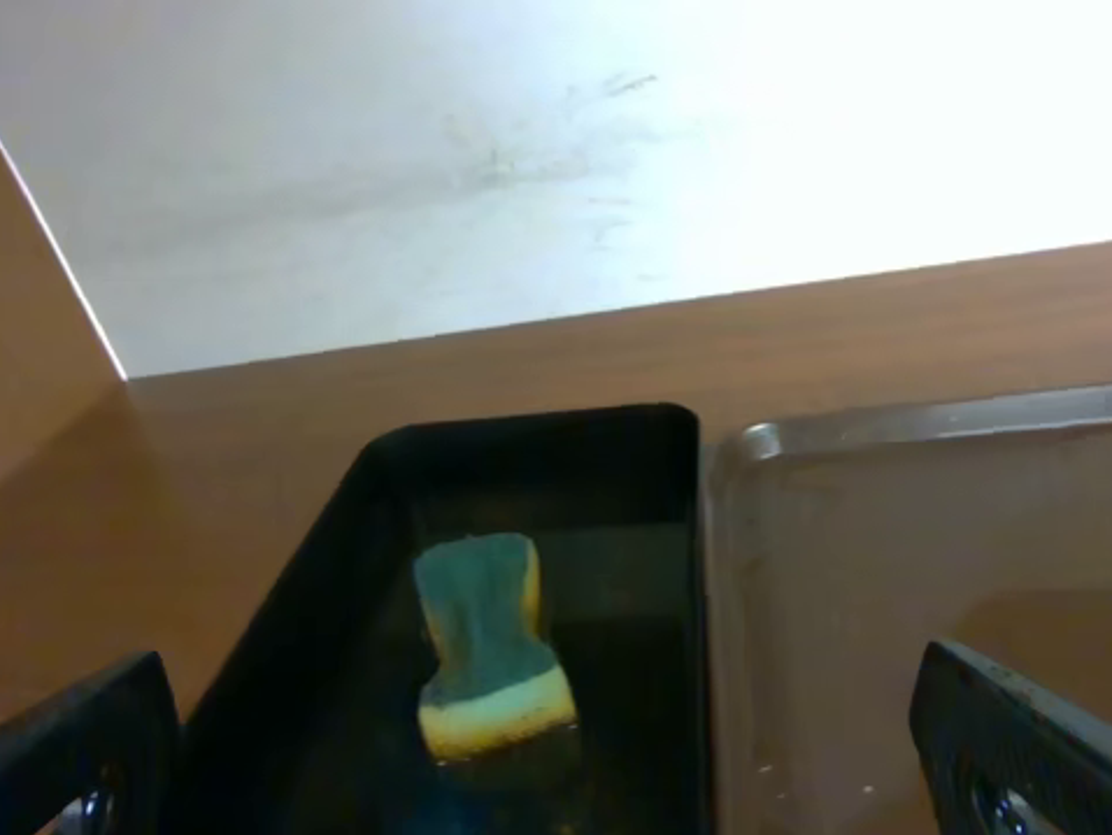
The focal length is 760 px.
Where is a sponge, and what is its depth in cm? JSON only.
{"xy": [496, 694], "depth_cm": 29.0}
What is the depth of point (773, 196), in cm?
56.8
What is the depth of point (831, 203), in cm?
56.4
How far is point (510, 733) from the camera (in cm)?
28.8
